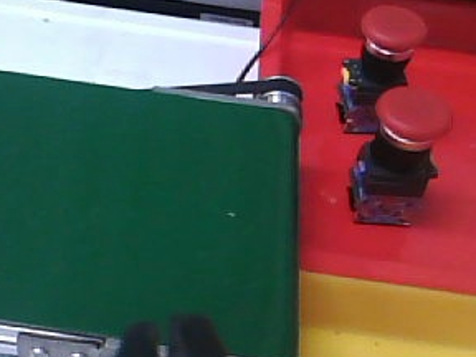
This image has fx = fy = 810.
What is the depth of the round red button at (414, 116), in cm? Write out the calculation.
Physical size: about 3.6 cm
Edge pixels: (383, 127), (447, 105)
Apparent size = sqrt((447 - 383)^2 + (127 - 105)^2) = 68 px
Distance from the camera = focal length * physical size / apparent size = 810 * 3.6 / 68 = 42.9 cm
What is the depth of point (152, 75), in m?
0.540
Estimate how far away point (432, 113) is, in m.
0.414
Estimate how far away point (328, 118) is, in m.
0.520
